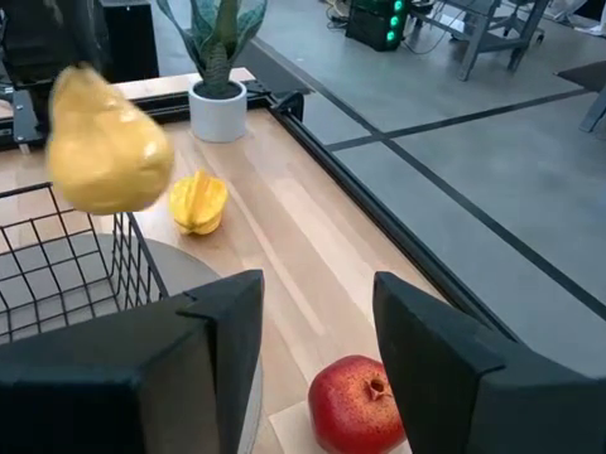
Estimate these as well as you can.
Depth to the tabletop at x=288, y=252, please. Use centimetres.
50 centimetres

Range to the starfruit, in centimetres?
49 centimetres

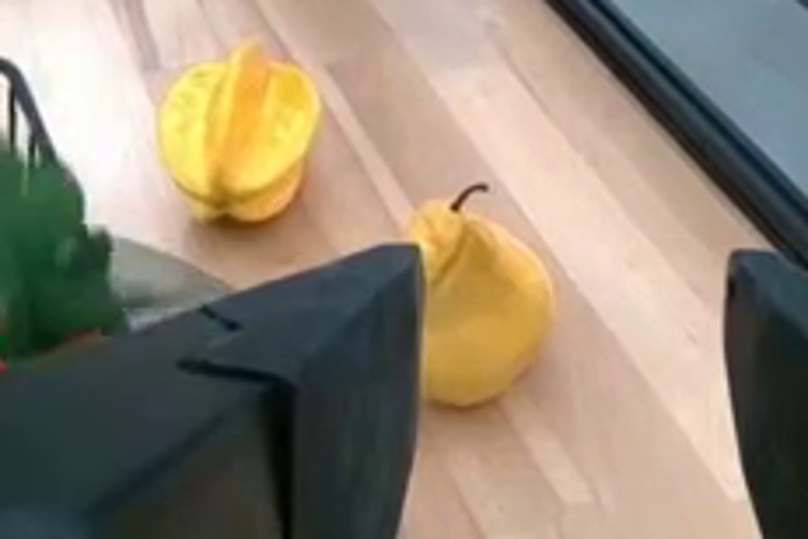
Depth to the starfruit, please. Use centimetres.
50 centimetres

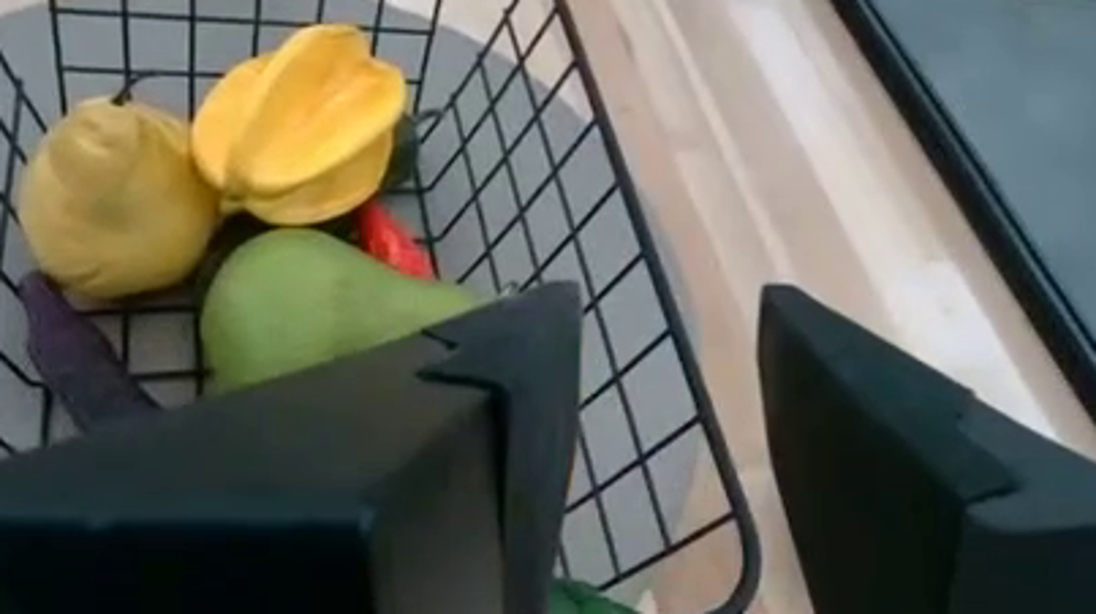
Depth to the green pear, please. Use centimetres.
28 centimetres

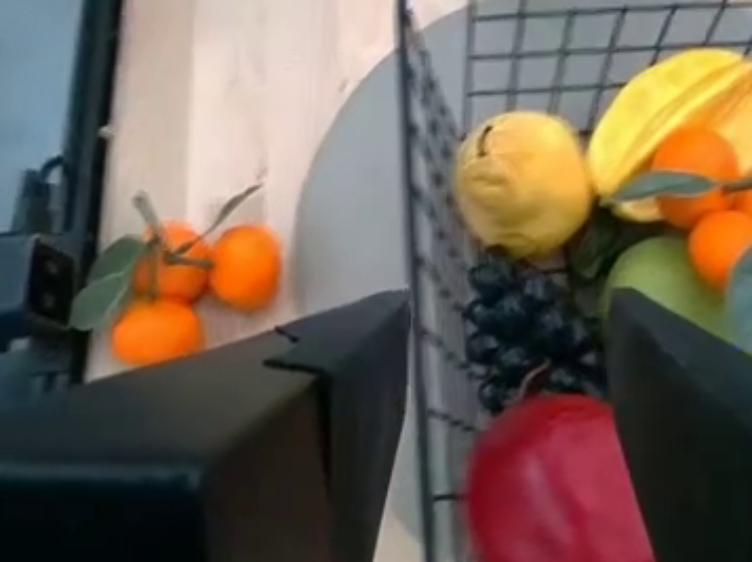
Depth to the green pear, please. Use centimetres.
29 centimetres

